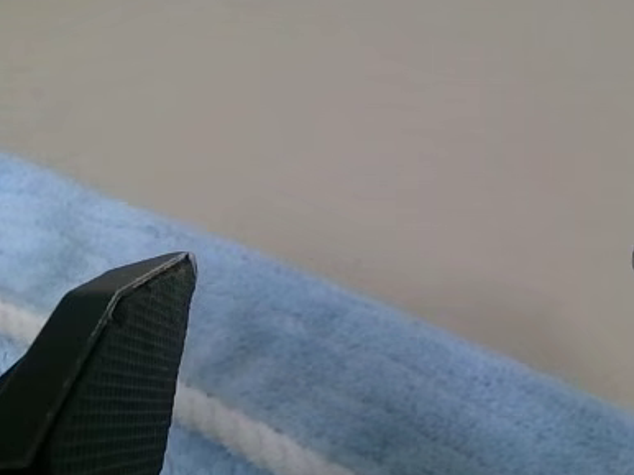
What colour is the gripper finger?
The gripper finger is black.
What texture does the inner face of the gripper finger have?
It has a fine, ridged grid-like texture.
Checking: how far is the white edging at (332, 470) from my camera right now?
12.9 cm
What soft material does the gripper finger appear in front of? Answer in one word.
Fabric
